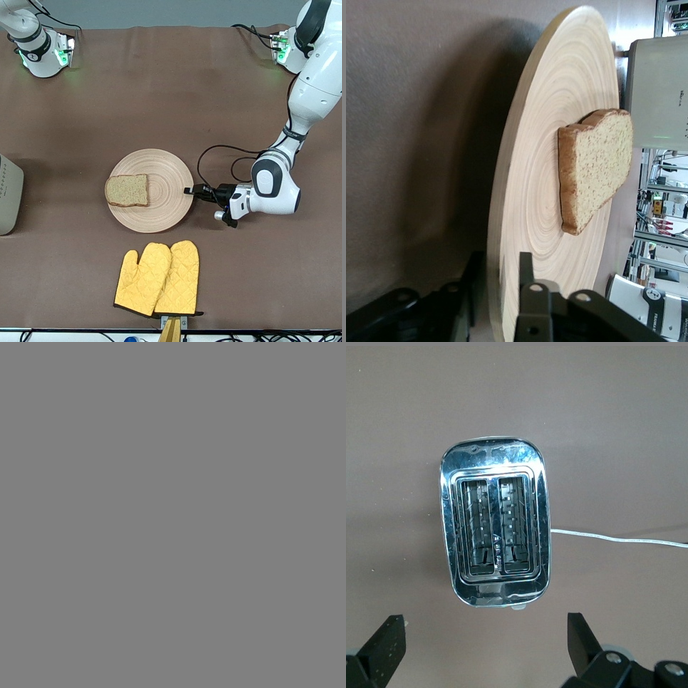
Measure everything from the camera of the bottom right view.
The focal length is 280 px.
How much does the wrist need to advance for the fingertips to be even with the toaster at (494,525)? 23.5 centimeters
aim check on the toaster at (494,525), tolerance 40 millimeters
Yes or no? Yes
